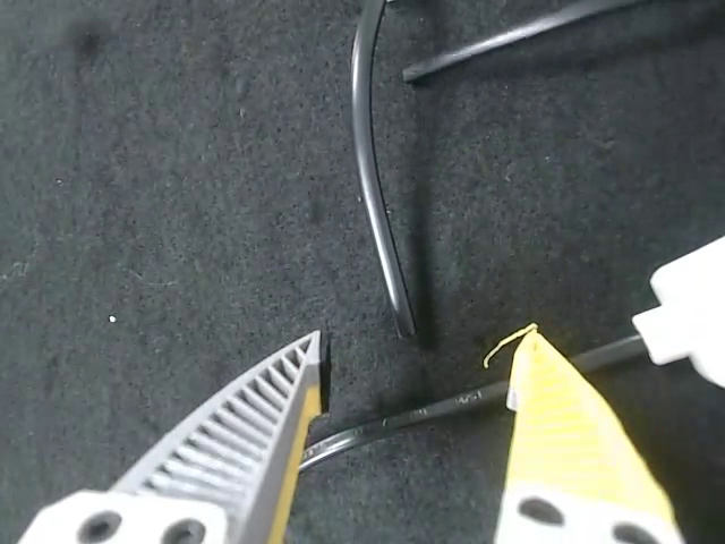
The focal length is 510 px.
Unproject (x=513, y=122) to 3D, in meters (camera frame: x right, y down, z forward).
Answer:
(0.042, -0.041, 0.140)

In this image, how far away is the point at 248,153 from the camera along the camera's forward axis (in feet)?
0.553

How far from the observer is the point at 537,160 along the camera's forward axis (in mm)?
137

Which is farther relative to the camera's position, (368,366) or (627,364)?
(368,366)

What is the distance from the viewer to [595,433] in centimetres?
8.8

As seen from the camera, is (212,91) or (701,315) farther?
(212,91)

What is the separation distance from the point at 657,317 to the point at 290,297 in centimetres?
9.8

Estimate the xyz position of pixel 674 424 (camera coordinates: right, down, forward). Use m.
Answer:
(0.073, 0.035, 0.120)

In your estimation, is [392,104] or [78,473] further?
[78,473]

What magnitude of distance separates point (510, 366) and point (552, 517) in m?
0.063

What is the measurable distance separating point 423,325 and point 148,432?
3.91 inches

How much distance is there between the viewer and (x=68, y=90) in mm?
199

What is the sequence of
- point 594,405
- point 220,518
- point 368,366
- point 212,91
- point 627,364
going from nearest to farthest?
1. point 220,518
2. point 594,405
3. point 627,364
4. point 368,366
5. point 212,91

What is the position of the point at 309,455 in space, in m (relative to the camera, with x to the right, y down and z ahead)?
(-0.015, 0.053, 0.150)

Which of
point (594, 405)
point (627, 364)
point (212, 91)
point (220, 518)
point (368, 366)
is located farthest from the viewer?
point (212, 91)

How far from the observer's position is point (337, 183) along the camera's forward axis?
0.514ft

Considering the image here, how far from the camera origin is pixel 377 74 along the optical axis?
15.6 cm

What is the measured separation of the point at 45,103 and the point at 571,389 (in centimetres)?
21.4

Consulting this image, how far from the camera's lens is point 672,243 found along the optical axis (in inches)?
4.91

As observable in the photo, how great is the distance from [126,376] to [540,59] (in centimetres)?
16.4

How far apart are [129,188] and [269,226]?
5.9cm

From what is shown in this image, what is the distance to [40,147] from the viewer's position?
201mm

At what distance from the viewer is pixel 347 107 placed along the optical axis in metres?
0.158
